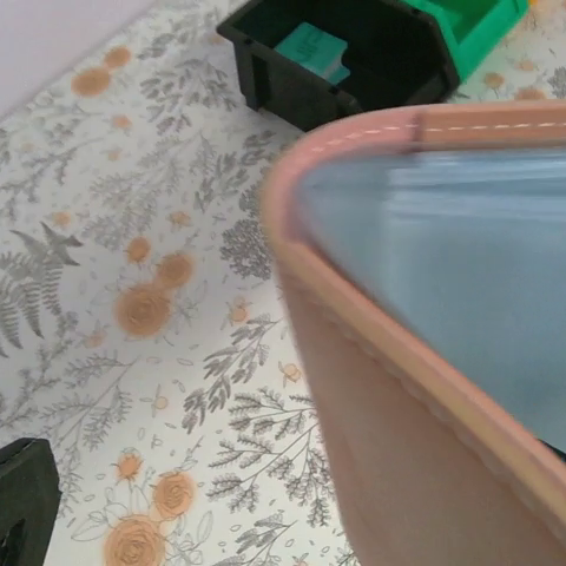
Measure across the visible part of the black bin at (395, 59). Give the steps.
Real span ≈ 17.4 cm
Opposite edges: (239, 74), (440, 30)
Span in the image = √((440 - 239)² + (74 - 30)²) = 206 px
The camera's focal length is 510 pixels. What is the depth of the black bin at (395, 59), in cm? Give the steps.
Distance from the camera = focal length · real span / span in the image = 510 · 17.4 / 206 = 43.1 cm
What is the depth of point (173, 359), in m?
0.392
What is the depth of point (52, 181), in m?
0.471
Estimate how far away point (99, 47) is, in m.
0.542
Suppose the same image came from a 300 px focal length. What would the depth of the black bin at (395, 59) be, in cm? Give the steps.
Distance from the camera = focal length · real span / span in the image = 300 · 17.4 / 206 = 25.3 cm
